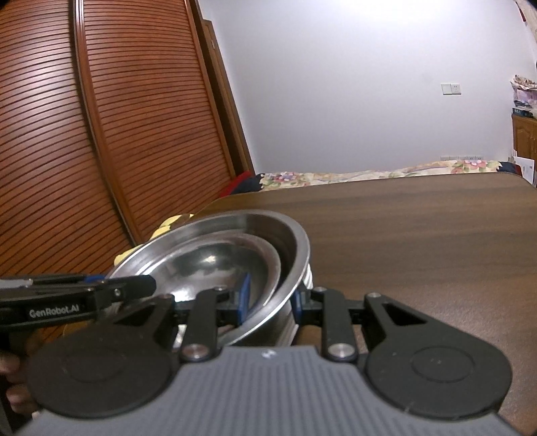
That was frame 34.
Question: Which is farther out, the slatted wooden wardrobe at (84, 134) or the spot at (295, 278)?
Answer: slatted wooden wardrobe at (84, 134)

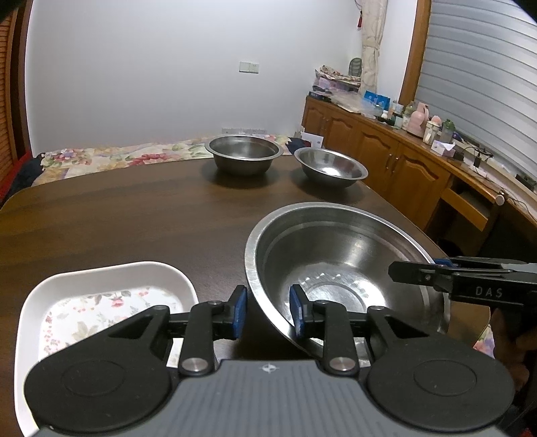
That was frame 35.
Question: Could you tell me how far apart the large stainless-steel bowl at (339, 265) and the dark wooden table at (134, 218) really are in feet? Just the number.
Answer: 0.8

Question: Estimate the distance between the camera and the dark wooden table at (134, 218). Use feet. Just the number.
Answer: 0.9

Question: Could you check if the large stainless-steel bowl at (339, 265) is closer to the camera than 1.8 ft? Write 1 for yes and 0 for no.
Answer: 1

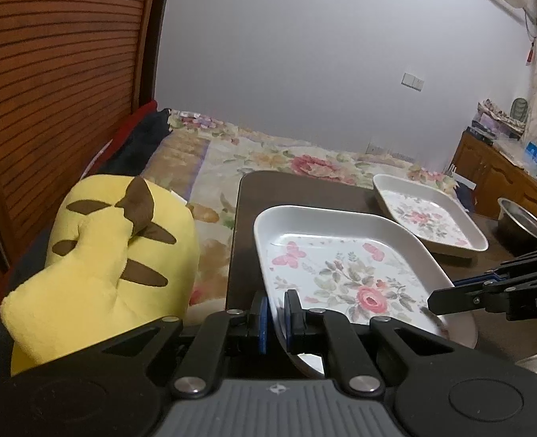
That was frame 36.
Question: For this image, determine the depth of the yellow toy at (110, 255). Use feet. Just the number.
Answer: 0.9

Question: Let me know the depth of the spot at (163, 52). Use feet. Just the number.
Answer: 5.6

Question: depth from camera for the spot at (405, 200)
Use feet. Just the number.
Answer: 1.3

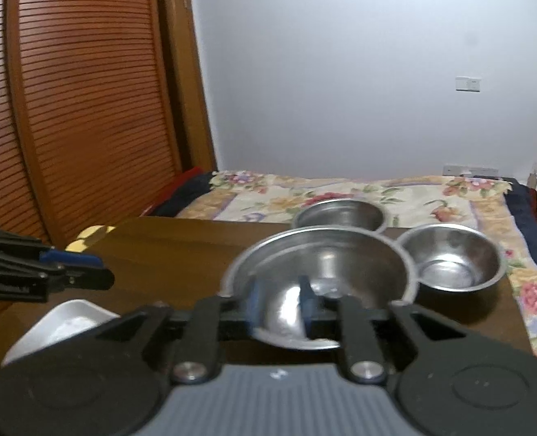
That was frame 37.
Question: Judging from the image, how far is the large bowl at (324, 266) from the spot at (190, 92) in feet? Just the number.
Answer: 7.0

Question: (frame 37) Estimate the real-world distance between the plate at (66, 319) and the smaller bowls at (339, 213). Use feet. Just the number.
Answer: 1.3

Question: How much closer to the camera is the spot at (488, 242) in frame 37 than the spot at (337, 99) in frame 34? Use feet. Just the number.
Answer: 5.1

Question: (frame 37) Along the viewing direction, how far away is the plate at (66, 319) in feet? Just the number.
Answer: 1.0

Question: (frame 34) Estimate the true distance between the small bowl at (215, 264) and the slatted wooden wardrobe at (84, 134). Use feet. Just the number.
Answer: 2.8

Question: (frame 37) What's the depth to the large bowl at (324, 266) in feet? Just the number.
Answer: 1.0

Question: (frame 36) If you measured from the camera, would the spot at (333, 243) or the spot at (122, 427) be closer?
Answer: spot at (122, 427)

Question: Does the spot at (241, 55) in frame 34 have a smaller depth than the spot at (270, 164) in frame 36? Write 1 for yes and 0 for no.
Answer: 0

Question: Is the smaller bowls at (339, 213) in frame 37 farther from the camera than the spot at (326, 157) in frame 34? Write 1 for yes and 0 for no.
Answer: 0

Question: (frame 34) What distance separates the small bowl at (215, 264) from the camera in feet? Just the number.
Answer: 0.7

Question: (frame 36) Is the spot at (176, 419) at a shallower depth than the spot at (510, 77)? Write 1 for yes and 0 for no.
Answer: 1

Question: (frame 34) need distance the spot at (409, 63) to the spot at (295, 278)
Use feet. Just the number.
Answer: 6.9

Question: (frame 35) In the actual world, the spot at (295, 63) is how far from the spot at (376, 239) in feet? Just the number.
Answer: 7.2

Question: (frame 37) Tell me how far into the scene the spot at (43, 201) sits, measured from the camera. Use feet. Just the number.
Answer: 2.5

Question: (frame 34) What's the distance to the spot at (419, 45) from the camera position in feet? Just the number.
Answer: 4.2

